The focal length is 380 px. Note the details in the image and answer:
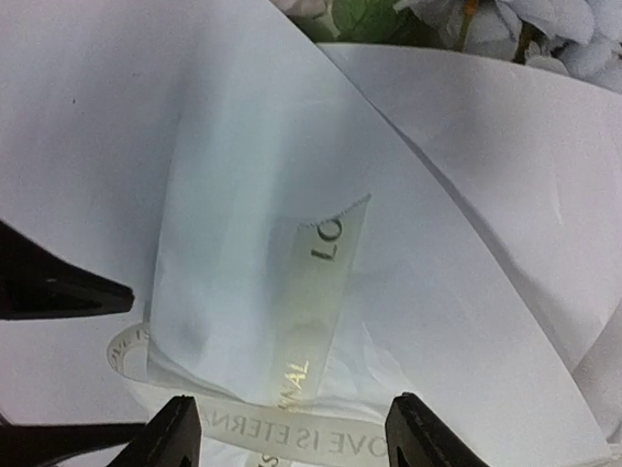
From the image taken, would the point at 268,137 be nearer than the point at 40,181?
Yes

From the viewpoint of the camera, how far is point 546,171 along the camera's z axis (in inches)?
4.89

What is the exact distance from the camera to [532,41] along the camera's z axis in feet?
0.37

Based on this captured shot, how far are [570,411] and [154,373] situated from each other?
22.0 centimetres

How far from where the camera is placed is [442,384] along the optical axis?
0.490 ft

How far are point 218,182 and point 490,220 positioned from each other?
111 millimetres

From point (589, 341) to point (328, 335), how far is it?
0.449 ft

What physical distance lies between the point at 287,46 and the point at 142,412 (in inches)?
9.84

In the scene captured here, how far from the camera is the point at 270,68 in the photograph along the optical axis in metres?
0.14

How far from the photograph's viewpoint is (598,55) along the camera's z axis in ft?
0.34

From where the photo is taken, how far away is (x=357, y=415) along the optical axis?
15.9cm

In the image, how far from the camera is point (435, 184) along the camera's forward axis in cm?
13.2

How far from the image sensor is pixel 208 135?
15.4 centimetres

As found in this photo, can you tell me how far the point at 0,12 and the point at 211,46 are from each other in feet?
1.28

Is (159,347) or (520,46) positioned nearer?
(520,46)

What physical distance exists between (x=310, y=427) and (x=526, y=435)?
0.11 metres

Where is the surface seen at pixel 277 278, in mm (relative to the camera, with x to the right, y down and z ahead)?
(-14, 19, 155)

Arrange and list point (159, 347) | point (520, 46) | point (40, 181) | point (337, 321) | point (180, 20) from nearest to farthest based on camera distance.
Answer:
point (520, 46) → point (337, 321) → point (159, 347) → point (180, 20) → point (40, 181)

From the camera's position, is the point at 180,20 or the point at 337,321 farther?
the point at 180,20

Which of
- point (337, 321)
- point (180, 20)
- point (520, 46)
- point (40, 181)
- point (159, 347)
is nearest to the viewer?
point (520, 46)

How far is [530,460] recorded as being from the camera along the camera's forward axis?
0.15 meters

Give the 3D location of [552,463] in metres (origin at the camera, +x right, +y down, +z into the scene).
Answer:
(0.127, 0.119, 0.145)

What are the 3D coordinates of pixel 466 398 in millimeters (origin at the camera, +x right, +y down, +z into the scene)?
(70, 73, 148)
